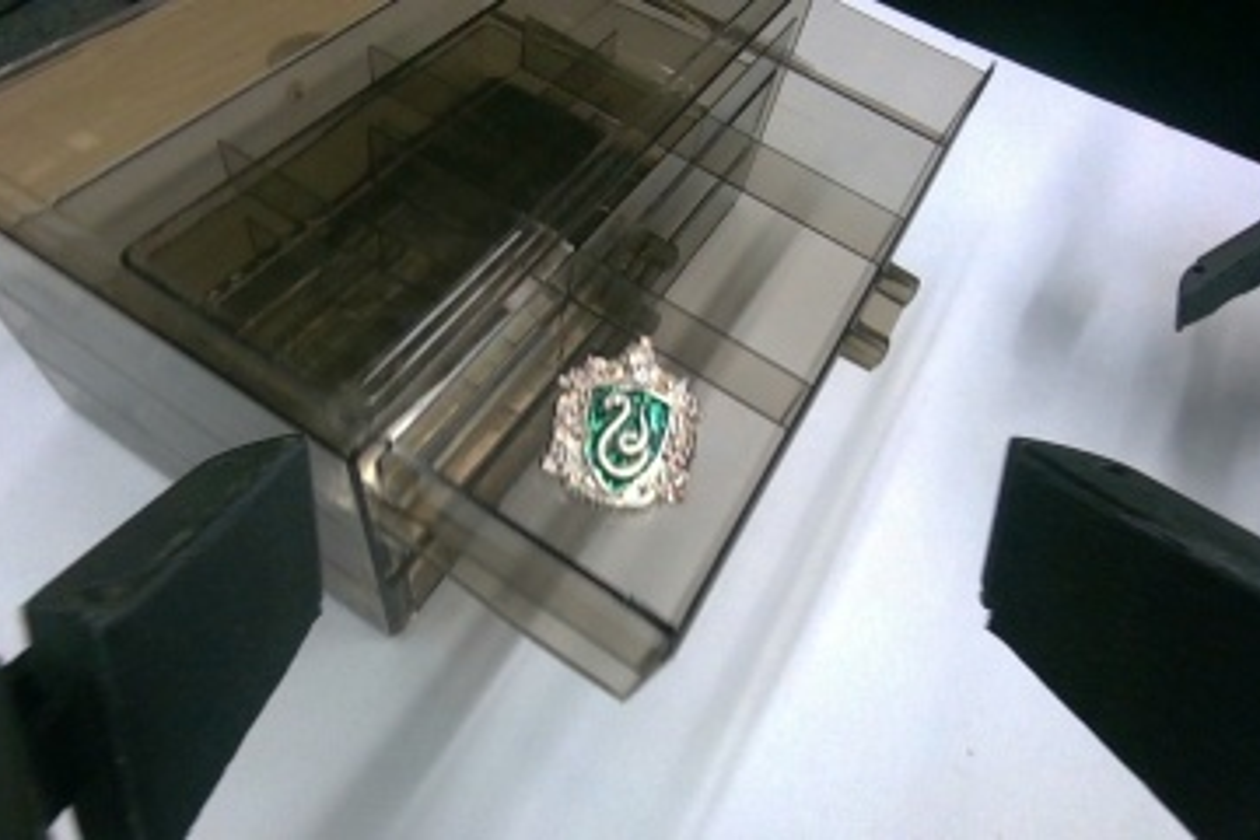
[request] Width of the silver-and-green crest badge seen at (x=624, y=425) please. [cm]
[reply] approximately 3 cm
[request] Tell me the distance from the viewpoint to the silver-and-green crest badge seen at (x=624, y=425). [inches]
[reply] approximately 7 in
